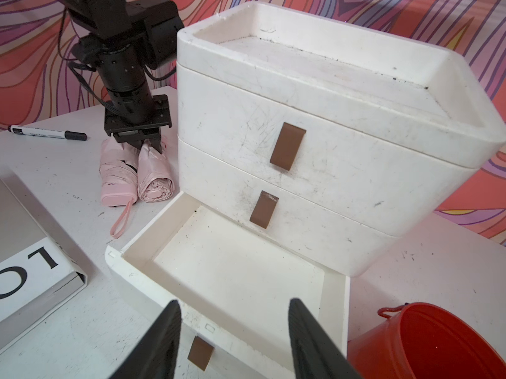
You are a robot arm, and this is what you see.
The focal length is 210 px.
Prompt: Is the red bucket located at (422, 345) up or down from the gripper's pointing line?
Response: Down.

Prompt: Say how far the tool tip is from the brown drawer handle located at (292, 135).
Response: 142 mm.

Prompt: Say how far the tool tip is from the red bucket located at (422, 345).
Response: 259 mm.

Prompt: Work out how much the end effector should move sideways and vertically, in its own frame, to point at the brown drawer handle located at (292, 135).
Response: 48 mm to the right, 44 mm up.

